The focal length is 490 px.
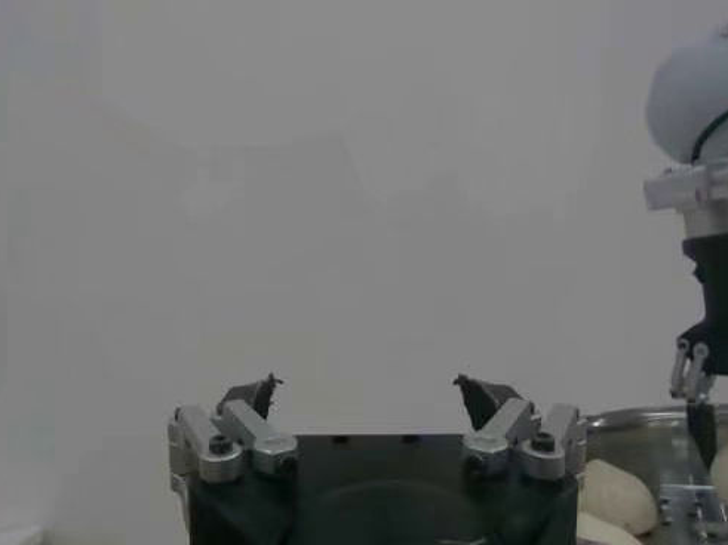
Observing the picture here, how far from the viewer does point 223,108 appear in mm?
628

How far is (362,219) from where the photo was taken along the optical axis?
0.634m

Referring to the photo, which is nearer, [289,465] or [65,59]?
[289,465]

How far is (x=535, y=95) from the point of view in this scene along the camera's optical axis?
0.637 m

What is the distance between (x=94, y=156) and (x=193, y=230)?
16.5 centimetres

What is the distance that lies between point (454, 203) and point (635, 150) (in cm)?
24.3

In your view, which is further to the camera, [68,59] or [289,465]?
[68,59]

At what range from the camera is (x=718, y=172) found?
345 millimetres

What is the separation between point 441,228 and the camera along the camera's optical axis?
0.635m

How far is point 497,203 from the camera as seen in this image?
636 mm

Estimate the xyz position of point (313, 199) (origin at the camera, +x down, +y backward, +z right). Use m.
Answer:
(-0.095, -0.632, -0.066)

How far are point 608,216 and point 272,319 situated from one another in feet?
1.491

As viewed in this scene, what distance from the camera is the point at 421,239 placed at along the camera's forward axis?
635mm

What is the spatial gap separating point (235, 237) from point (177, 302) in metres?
0.115

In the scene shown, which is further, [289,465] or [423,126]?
[423,126]

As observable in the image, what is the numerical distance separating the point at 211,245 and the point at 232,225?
0.122 ft

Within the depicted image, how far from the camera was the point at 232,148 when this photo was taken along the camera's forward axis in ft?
2.064

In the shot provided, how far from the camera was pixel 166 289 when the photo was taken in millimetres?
631

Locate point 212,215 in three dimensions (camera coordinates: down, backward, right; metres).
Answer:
(-0.075, -0.630, -0.198)

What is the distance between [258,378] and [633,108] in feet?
1.963

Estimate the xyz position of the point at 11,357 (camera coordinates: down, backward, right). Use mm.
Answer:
(114, -628, -474)
